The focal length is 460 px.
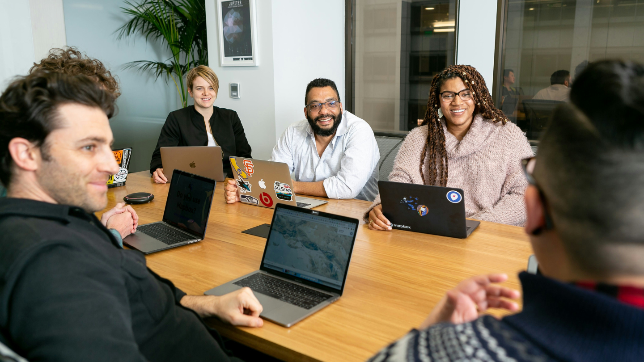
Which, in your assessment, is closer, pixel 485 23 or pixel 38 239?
pixel 38 239

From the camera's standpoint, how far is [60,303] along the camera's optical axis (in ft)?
2.43

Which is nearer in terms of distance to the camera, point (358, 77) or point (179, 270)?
point (179, 270)

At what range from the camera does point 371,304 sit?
4.00 feet

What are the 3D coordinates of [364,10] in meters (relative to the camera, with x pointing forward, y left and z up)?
(4.12, -0.39, 1.54)

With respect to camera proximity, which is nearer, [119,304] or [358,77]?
[119,304]

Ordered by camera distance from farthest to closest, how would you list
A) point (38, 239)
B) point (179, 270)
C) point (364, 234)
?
point (364, 234) > point (179, 270) > point (38, 239)

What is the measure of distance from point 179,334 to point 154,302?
10 centimetres

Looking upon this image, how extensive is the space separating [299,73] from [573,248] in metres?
3.56

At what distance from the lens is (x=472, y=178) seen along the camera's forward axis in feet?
7.27

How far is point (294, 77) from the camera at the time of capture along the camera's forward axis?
12.7 ft

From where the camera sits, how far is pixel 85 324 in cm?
75

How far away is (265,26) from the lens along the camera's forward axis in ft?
12.0

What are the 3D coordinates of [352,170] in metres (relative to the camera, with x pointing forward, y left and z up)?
(2.52, -0.17, 0.06)

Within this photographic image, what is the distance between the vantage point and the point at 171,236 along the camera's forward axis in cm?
181

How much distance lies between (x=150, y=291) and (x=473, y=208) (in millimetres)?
1649

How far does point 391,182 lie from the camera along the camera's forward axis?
1.71 meters

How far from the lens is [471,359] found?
0.51 metres

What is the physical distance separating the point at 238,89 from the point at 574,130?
362 cm

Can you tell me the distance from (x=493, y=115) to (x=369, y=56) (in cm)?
216

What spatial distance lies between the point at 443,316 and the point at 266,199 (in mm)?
1450

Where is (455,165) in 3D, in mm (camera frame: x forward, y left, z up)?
(2268, -661, 79)

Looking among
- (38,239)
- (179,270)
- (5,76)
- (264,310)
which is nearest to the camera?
(38,239)
